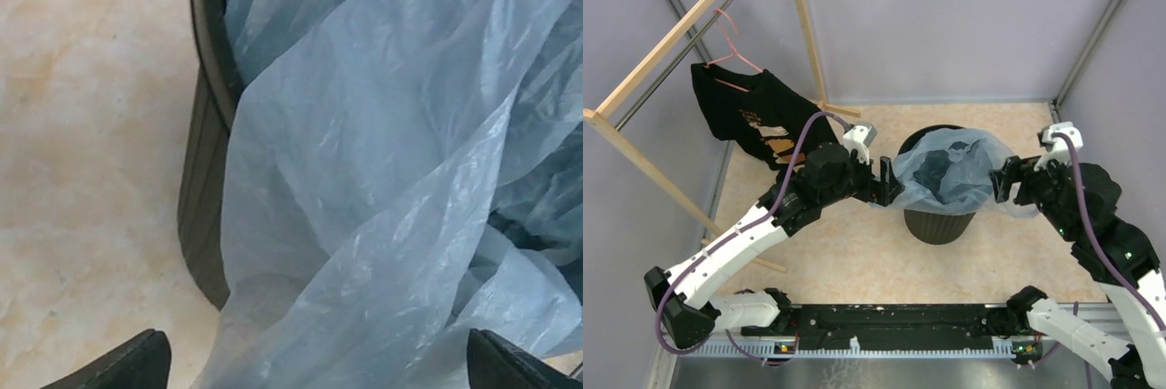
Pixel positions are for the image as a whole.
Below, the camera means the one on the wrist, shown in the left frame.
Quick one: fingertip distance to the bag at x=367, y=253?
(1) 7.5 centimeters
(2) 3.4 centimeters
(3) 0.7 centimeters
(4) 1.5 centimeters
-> 2
